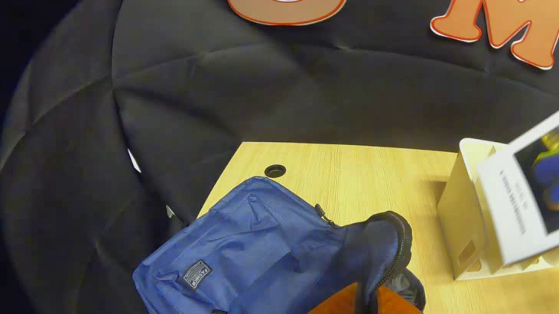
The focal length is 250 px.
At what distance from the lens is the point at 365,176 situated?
57.7 cm

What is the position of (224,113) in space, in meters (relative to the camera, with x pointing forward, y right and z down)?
(0.677, -0.161, -0.139)

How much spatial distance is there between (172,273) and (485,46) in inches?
30.16

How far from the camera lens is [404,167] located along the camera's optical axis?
0.582 m

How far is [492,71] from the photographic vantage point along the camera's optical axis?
0.383 metres

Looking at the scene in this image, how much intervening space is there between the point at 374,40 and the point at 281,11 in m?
0.212

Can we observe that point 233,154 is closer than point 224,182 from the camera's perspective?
No

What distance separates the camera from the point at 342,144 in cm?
69.2

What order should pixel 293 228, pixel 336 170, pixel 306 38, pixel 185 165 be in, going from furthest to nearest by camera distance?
pixel 185 165 > pixel 336 170 > pixel 306 38 > pixel 293 228

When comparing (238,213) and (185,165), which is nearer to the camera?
(238,213)

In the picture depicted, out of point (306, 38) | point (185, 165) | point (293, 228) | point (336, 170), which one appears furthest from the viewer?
point (185, 165)

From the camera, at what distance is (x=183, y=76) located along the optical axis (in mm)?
577

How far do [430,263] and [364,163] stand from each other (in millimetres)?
346

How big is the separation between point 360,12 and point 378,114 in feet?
0.997

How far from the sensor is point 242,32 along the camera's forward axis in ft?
1.642

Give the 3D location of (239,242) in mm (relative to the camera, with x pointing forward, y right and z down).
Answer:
(346, -66, 140)

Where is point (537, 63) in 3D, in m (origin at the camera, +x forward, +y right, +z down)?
(0.298, 0.573, -0.307)

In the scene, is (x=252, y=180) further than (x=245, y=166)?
No

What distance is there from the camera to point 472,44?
14.16 inches

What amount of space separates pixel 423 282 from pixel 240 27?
0.700m

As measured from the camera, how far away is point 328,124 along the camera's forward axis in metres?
0.649

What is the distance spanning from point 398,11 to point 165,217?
1.030 metres

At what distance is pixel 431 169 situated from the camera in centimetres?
55.8
